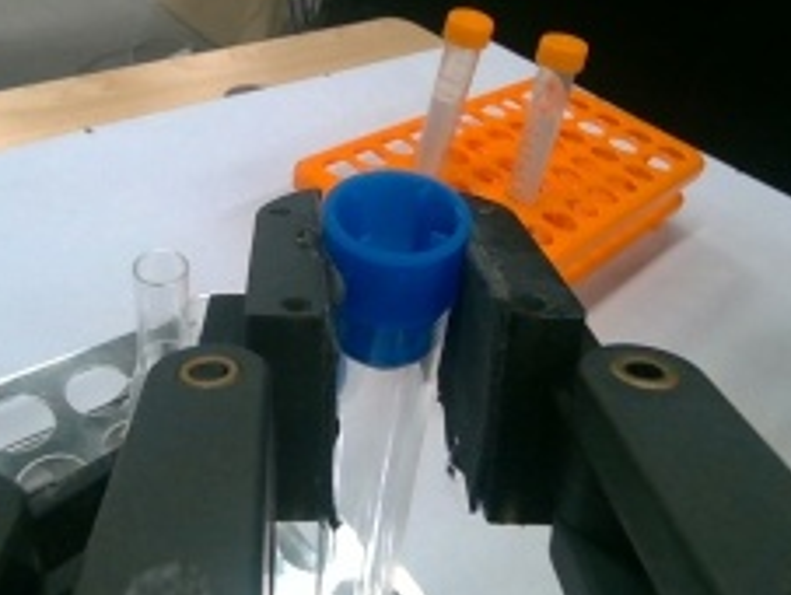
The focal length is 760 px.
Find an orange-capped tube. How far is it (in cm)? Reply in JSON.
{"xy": [467, 26], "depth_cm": 34.2}
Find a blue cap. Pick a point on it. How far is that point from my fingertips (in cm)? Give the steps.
Where the fingertips would meet: at (367, 258), depth ~ 11.2 cm
Blue cap: at (397, 218), depth ~ 10.7 cm
Ahead = object depth - fingertip depth = 10.7 - 11.2 = -0.5 cm
Right of the fingertips ~ 0.4 cm
Down from the fingertips ~ -0.6 cm
Total distance = sqrt(ahead**2 + right**2 + down**2) = sqrt((-0.5)**2 + 0.4**2 + (-0.6)**2) = 0.9 cm
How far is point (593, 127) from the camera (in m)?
0.476
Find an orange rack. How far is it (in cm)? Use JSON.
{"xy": [624, 166], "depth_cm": 43.3}
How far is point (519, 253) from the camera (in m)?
0.092
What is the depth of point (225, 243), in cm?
39.8
